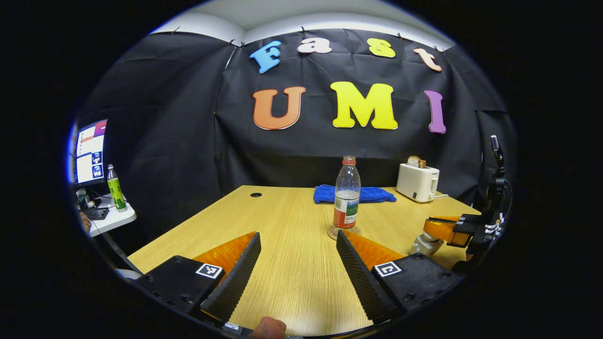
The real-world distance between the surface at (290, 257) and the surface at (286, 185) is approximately 56.0 cm.
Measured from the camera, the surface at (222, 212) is 46.7 cm away.
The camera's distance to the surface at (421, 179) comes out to 46.4 cm.
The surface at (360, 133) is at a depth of 70.6 cm.
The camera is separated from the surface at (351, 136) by 71.6 cm.
